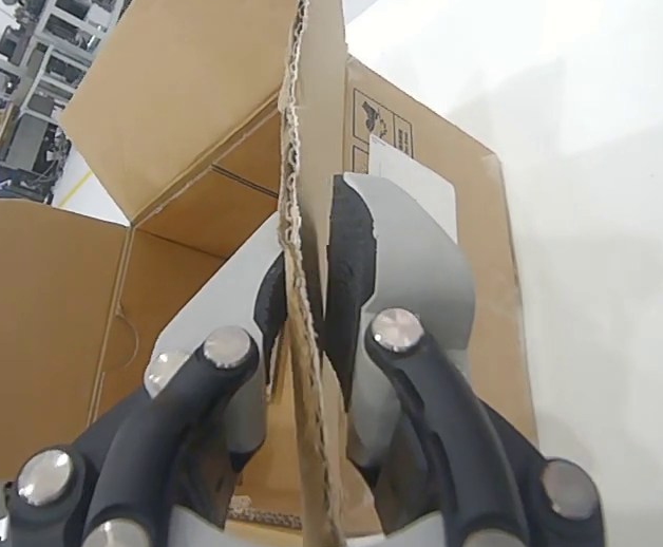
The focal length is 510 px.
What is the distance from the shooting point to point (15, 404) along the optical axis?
1.099 feet

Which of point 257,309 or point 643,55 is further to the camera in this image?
point 643,55

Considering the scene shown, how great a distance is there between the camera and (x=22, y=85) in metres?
4.070

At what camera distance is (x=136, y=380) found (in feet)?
1.257

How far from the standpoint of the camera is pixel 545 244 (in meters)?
0.309

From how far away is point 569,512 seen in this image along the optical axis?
0.069 meters

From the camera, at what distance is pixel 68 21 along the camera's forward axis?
13.198 feet

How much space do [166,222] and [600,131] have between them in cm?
32.2

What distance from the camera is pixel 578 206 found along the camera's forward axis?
0.299m

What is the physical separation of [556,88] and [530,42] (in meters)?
0.047

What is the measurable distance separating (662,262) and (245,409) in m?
0.252

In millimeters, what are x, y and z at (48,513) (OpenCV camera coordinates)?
(-37, 31, 67)

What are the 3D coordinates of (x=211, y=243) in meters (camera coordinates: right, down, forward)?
(-0.108, -0.025, 0.433)

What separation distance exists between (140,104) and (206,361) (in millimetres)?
330

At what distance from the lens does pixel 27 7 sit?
377.2cm

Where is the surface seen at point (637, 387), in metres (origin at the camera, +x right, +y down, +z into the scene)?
(0.148, 0.056, 0.255)

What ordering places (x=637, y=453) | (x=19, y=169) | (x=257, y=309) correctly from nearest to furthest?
(x=257, y=309)
(x=637, y=453)
(x=19, y=169)

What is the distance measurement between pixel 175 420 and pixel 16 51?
199.77 inches

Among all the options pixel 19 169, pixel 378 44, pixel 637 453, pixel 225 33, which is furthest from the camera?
pixel 19 169

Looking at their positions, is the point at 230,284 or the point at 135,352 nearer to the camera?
the point at 230,284

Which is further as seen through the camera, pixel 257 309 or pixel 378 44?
pixel 378 44

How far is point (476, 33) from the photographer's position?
38.6 centimetres

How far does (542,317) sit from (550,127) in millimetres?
124
